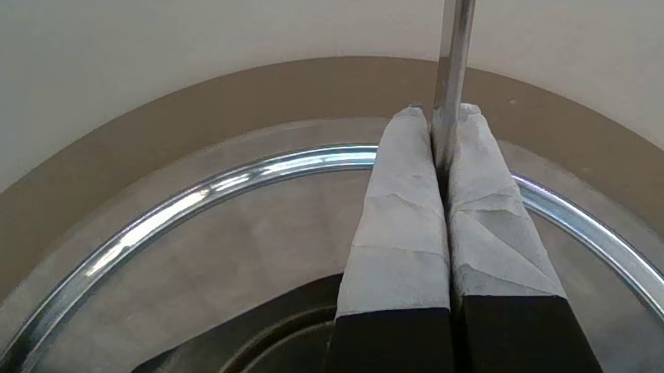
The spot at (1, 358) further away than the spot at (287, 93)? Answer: no
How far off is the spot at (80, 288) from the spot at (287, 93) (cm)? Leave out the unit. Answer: 8.5
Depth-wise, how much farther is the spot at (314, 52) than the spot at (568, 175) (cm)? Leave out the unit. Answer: 2.8
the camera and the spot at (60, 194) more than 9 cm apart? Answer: yes
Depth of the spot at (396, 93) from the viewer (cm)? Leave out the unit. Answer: 18.2
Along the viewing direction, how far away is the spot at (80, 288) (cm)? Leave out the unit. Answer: 15.7
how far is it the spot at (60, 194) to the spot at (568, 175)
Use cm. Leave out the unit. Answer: 15.7
